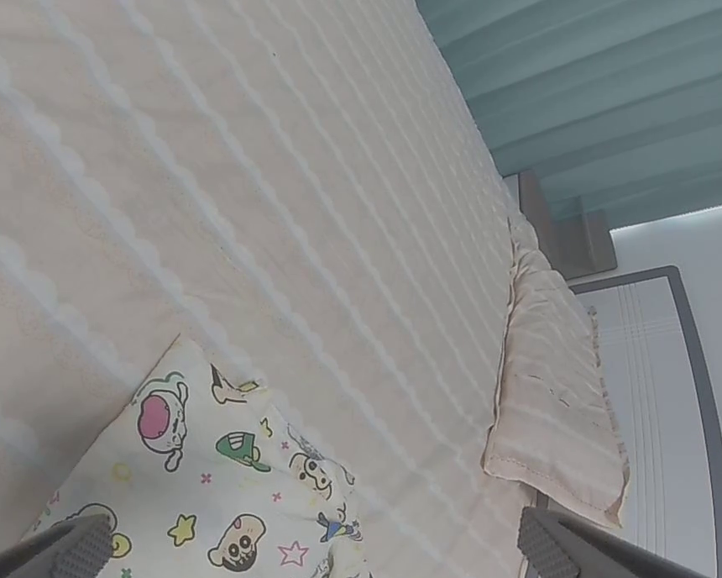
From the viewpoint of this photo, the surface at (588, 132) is 56.6 in away.
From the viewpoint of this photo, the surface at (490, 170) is 48.0 in away.
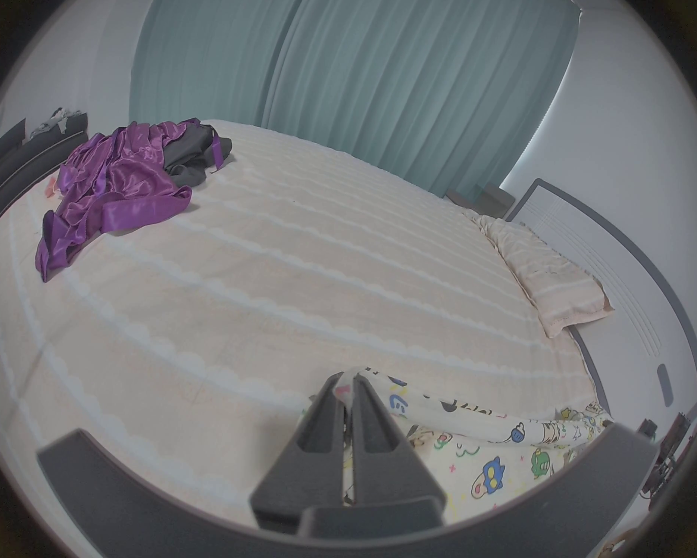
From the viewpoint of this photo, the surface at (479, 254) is 21.4 in away.
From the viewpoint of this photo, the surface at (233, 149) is 18.4 in away.
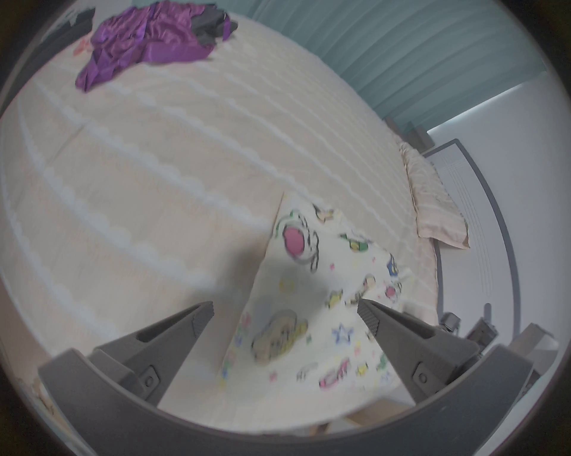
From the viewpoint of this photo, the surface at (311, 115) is 11.6 in away.
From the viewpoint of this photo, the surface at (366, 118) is 23.2 in away.
